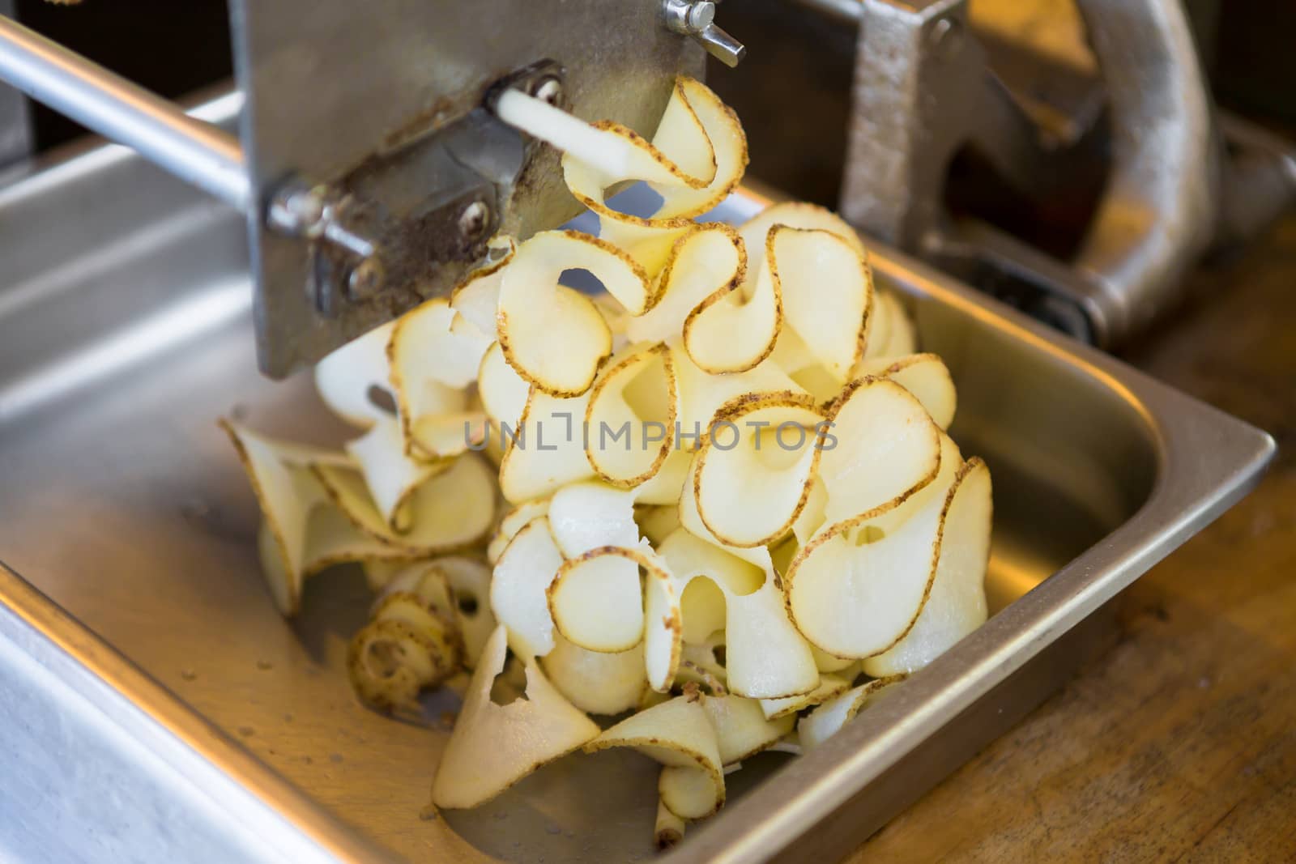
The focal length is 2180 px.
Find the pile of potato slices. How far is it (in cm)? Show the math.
Position in the image: (639, 482)
Edge pixels: (266, 576), (950, 399)
Size in pixels = sqrt((950 - 266)^2 + (576 - 399)^2) = 707 px
Real size ≈ 23.0 cm
Depth = focal length * real size / size in pixels = 2180 * 23.0 / 707 = 70.9 cm
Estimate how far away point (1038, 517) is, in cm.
82.4
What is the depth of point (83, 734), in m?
0.650
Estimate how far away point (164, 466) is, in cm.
86.5
